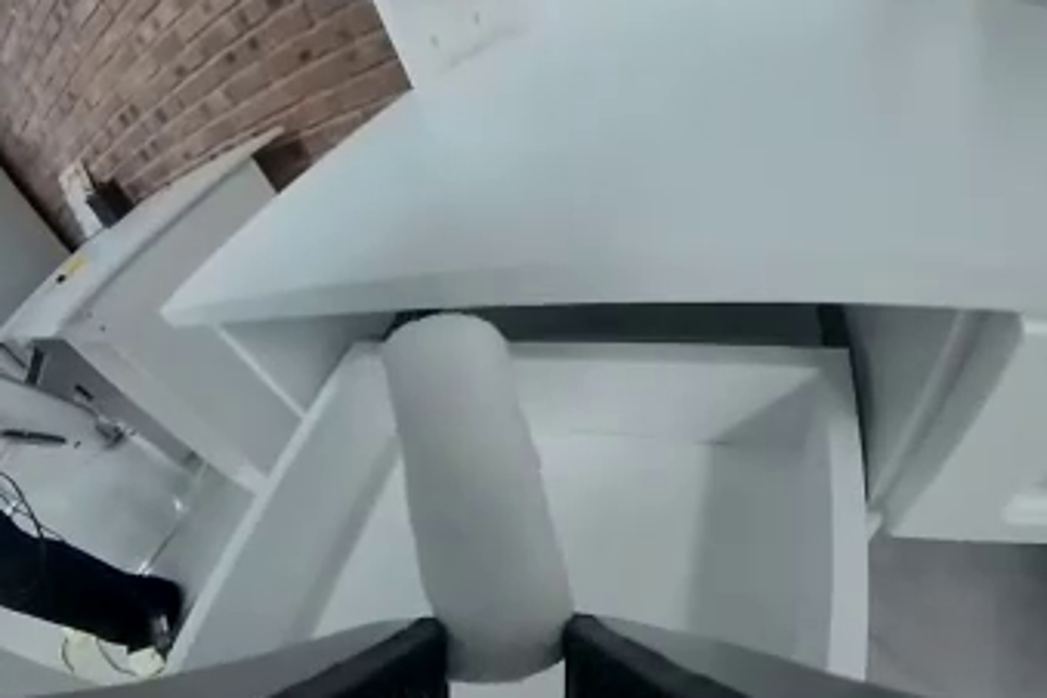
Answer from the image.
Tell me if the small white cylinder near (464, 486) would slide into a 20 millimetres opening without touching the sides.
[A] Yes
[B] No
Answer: [B] No
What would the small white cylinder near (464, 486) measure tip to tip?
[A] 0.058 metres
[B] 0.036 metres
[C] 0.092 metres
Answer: [C] 0.092 metres
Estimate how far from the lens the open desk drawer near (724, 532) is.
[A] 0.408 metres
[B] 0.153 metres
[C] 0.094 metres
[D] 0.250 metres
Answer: [D] 0.250 metres
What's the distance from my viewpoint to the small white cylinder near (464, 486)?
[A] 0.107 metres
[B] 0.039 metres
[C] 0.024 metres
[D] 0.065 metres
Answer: [A] 0.107 metres
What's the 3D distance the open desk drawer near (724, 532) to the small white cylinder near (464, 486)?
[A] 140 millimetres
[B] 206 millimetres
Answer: [B] 206 millimetres
